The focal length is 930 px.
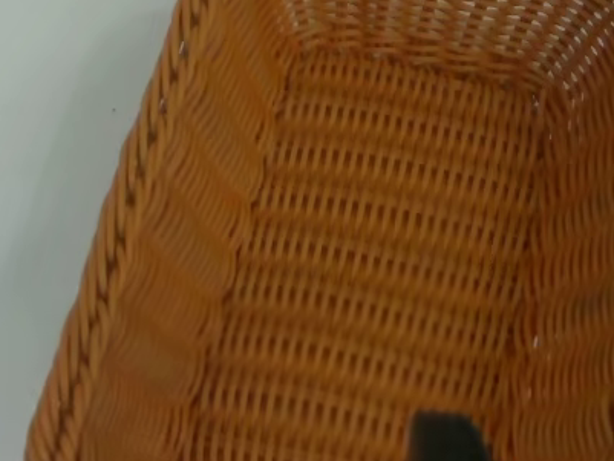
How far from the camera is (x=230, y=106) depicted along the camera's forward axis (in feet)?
1.48

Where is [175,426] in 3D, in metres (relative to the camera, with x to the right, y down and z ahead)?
(-0.059, 0.088, 0.414)

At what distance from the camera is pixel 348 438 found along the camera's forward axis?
421 mm

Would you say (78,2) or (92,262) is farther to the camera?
(78,2)

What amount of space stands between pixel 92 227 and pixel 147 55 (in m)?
0.10

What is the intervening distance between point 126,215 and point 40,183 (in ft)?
0.42

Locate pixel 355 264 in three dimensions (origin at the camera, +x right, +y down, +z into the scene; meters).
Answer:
(0.024, 0.016, 0.456)

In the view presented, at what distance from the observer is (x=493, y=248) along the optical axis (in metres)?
0.46

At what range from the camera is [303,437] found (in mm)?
419

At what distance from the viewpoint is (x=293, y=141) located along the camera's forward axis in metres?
0.48

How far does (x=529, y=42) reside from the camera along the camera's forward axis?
48.8 cm

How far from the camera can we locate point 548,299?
43.2cm

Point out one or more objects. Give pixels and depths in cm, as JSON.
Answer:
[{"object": "brown basket", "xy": [397, 264], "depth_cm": 45.8}]

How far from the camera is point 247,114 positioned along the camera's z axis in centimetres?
46.5

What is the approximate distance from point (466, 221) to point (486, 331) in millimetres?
58

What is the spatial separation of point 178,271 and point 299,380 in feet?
0.25
